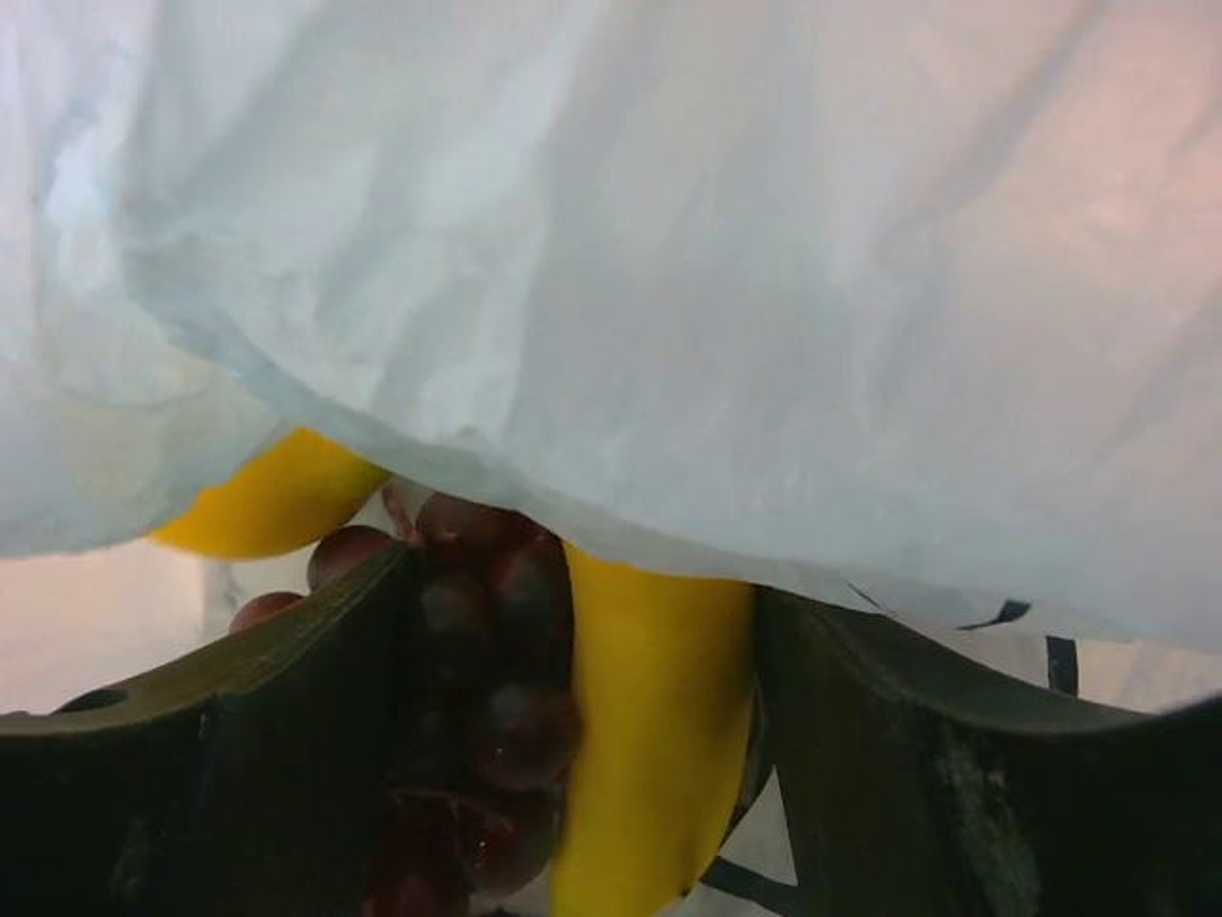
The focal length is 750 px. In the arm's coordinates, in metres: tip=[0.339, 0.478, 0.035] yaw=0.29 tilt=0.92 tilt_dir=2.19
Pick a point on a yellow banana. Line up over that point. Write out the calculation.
Yellow banana: at (650, 726)
Going straight down, the gripper lands at: (585, 561)
Gap right in the picture ≈ 0.024 m
Gap up in the picture ≈ -0.020 m
Picture right, in the arm's axes = (cos(yaw), sin(yaw)) = (cos(0.29), sin(0.29)) = (0.958, 0.286)
Picture up, in the arm's axes = (-sin(yaw), cos(yaw)) = (-0.286, 0.958)
Move = gap right · picture right + gap up · picture up = 0.024 · (0.958, 0.286) + (-0.020) · (-0.286, 0.958) = (0.029, -0.012) m
New position = tip + move = (0.339, 0.478) + (0.029, -0.012) = (0.368, 0.466) m
Length of the move = √(0.029² + (-0.012)²) = 0.031 m
Already lined up (within 0.02 m)? 0.031 ≥ 0.02, so no
